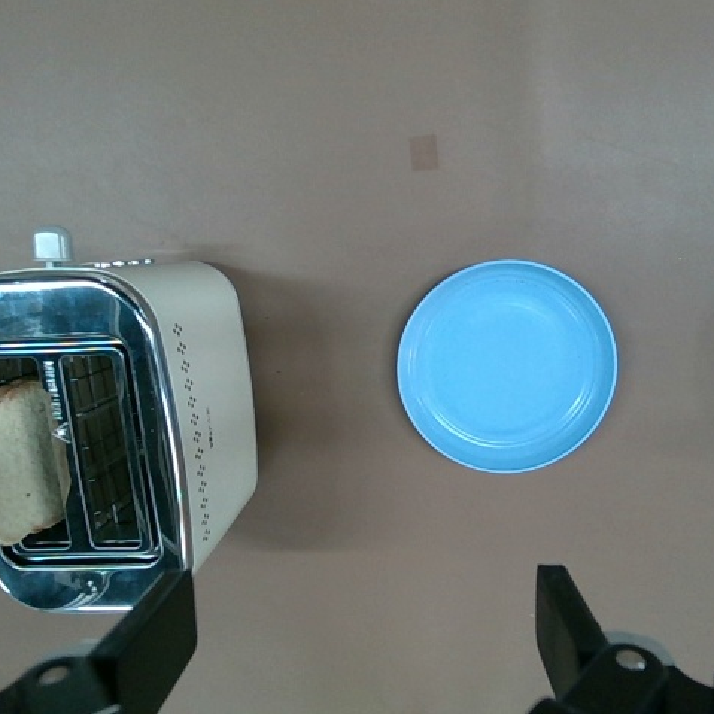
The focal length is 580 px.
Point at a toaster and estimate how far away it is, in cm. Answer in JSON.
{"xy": [134, 342], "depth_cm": 37.1}
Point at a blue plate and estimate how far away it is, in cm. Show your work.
Pixel: (509, 348)
Endpoints: (397, 366), (616, 366)
Apparent size = 616 - 397 = 219 px
Real size ≈ 20.0 cm
Distance from the camera = focal length · real size / apparent size = 580 · 20.0 / 219 = 53.0 cm
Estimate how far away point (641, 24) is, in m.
0.479
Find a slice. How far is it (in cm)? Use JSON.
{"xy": [5, 464], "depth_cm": 37.4}
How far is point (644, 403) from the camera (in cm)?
54.8
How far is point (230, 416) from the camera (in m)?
0.482
